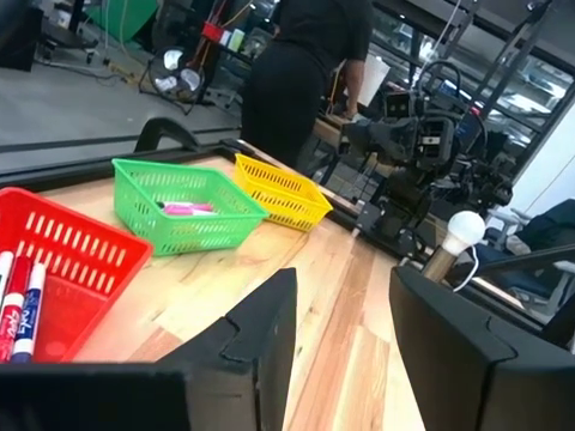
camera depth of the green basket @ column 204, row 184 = 51.8 cm
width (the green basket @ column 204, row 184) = 16.2 cm
